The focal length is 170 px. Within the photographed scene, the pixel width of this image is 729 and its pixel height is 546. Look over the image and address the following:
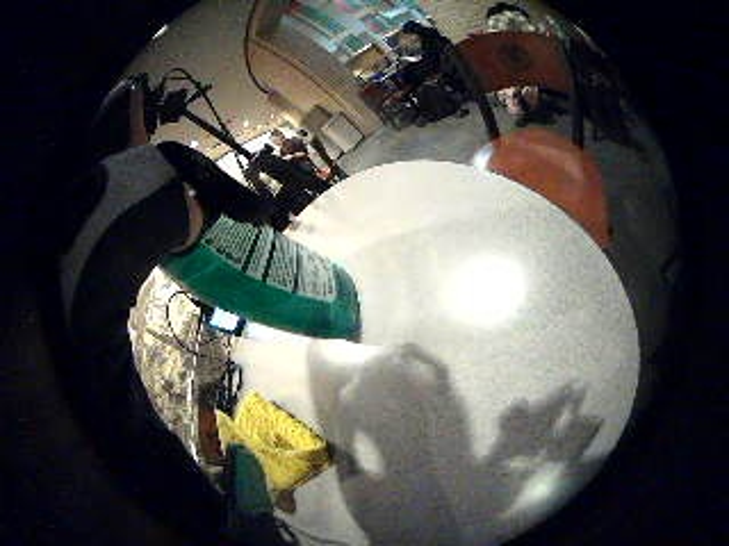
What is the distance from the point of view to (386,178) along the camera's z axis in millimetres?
188

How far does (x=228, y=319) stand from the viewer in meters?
0.363

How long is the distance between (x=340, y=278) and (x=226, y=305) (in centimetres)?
8.0

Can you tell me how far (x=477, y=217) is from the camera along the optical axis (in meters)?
0.098

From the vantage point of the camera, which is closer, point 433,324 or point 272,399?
point 433,324

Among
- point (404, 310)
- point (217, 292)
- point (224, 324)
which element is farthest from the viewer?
point (224, 324)

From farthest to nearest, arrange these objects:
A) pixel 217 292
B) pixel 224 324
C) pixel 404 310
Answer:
1. pixel 224 324
2. pixel 404 310
3. pixel 217 292

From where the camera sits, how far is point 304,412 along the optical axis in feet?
0.384

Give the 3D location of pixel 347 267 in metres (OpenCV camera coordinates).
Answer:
(-0.022, 0.004, 0.166)

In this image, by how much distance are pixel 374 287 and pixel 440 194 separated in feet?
0.298

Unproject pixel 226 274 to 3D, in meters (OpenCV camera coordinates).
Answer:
(-0.071, 0.006, 0.069)

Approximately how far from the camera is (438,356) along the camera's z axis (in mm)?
80

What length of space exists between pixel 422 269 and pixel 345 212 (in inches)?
5.74

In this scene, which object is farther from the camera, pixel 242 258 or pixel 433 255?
pixel 433 255

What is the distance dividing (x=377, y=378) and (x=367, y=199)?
0.587 feet

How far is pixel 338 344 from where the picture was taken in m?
0.129

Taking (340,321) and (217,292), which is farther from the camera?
(340,321)

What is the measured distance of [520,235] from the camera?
0.245 ft

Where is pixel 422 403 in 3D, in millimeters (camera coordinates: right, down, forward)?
(28, 75, 72)

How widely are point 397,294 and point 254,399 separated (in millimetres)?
191

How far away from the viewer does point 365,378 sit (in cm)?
10.0

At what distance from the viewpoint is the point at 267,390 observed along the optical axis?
172mm

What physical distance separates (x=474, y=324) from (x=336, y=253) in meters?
0.152
